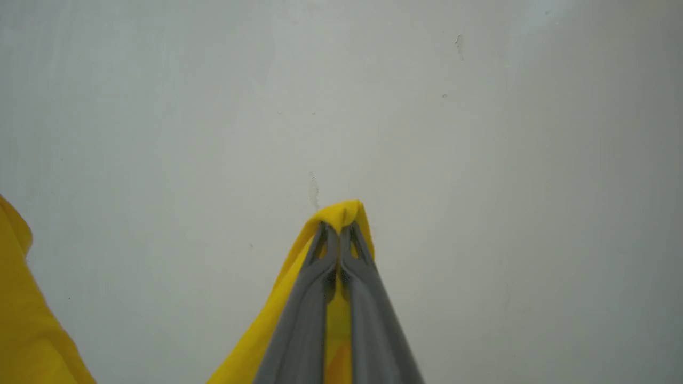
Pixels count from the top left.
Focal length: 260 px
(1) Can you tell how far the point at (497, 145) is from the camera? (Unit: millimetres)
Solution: 445mm
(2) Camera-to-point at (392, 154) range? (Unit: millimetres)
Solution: 503mm
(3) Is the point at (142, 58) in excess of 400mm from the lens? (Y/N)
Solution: Y
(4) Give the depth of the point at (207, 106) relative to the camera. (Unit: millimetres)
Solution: 660mm
